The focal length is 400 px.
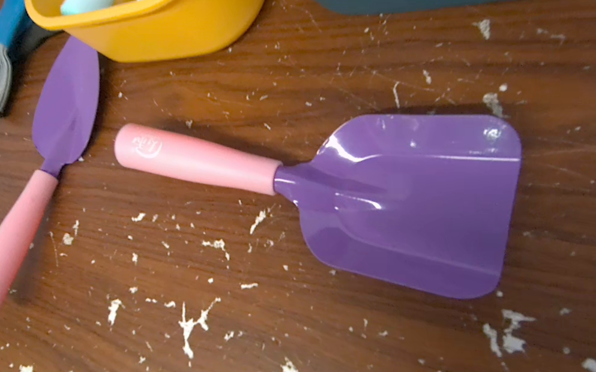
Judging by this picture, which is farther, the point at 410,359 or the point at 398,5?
the point at 398,5

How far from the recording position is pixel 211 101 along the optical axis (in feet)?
0.85

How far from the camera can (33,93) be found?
336mm

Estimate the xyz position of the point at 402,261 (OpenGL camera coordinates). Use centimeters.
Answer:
(4.4, -3.1, -18.5)

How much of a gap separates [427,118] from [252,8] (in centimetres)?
12.1

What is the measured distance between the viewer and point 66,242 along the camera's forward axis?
0.27 meters

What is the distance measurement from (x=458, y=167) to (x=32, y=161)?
12.51 inches

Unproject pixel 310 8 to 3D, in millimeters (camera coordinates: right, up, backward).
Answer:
(6, 100, -249)

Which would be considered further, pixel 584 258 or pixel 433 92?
pixel 433 92

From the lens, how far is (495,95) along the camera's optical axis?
20.2 cm

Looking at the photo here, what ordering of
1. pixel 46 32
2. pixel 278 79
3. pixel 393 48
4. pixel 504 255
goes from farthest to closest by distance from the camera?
pixel 46 32
pixel 278 79
pixel 393 48
pixel 504 255

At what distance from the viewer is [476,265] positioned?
0.17 m

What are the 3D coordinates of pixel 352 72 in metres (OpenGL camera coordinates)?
(0.028, 0.058, -0.230)

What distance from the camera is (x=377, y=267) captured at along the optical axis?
18.8 centimetres

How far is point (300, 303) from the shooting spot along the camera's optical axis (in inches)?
8.04

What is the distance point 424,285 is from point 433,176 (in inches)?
1.71

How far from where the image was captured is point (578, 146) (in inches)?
7.32

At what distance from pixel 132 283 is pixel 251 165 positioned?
107mm

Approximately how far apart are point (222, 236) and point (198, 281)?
28 mm

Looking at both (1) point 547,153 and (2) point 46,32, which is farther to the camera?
(2) point 46,32

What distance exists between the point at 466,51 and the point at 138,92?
0.689 ft

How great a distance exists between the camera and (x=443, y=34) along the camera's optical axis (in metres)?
0.22

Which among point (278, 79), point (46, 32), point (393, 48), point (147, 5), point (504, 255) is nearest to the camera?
point (504, 255)
